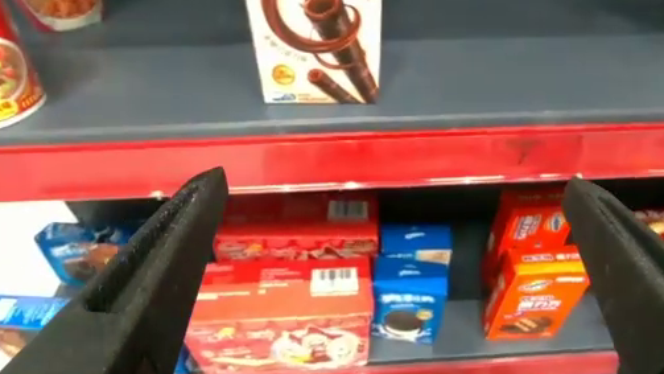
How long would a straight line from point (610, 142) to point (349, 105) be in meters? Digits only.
0.179

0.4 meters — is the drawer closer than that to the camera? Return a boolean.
drawer not visible

